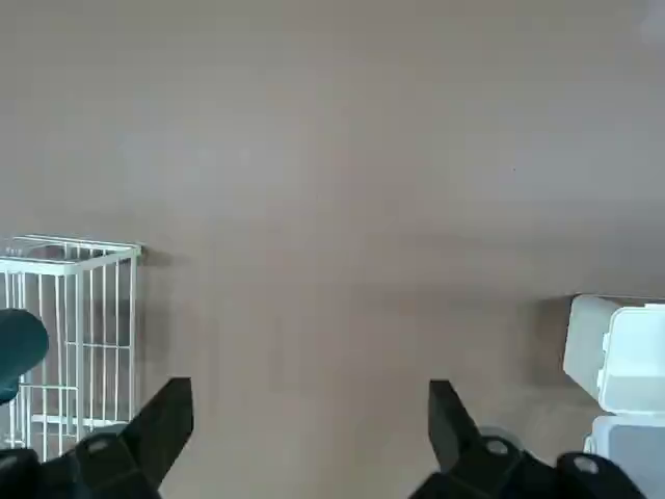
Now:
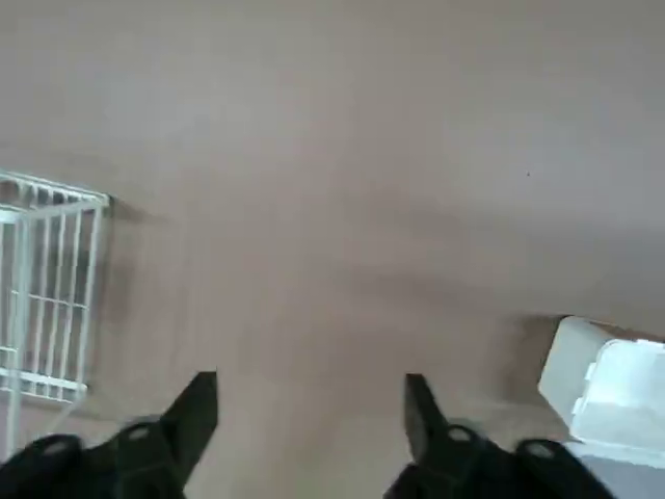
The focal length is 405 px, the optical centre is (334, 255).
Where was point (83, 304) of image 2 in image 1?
[128, 345]
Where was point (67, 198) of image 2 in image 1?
[105, 252]
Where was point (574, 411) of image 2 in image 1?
[598, 383]
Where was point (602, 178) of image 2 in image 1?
[585, 160]
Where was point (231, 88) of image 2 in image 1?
[234, 135]
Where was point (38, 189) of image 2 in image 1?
[80, 249]
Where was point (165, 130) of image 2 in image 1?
[182, 180]
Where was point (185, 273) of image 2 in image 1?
[215, 305]
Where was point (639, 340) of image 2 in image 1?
[647, 304]
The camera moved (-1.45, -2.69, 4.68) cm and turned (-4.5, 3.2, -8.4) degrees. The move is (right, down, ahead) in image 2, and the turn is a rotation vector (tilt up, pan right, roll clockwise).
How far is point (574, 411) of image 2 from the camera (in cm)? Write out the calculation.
Same point in image 1: (598, 383)
Lens distortion: small
With the camera's turn undone = (598, 383) rotated by (4.5, -3.2, 8.4) degrees = (543, 379)
Disparity in y = 379 − 411 = -32 px
Pixels from centre = 379 − 255 = 124 px
Depth = (focal length × move down − pixels from centre × move ahead) ÷ disparity = (405 × (-2.69) − 124 × 4.68) ÷ (-32) = (-1089.45 − 580.32) ÷ (-32) = -1669.77 ÷ (-32) = 52.2 cm
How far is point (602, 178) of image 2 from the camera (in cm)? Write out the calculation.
Same point in image 1: (585, 160)
Lens distortion: small
With the camera's turn undone = (585, 160) rotated by (4.5, -3.2, 8.4) degrees = (572, 166)
Disparity in x = 572 − 602 = -30 px
Pixels from centre = 572 − 334 = 238 px
Depth = (focal length × move right − pixels from centre × move ahead) ÷ disparity = (405 × (-1.45) − 238 × 4.68) ÷ (-30) = (-587.25 − 1113.84) ÷ (-30) = -1701.09 ÷ (-30) = 56.7 cm
